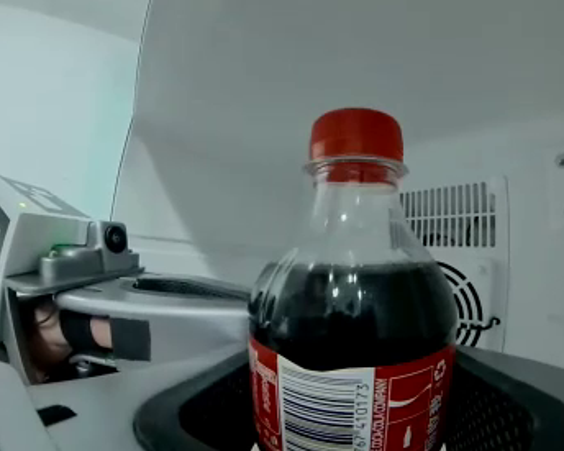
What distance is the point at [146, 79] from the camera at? 6.2 inches or so.
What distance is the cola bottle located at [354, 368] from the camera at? 1.8 inches or so.
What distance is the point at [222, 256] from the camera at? 10.4 inches or so.
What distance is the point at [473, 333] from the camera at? 5.0 inches or so.
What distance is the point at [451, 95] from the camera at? 4.8 inches or so.
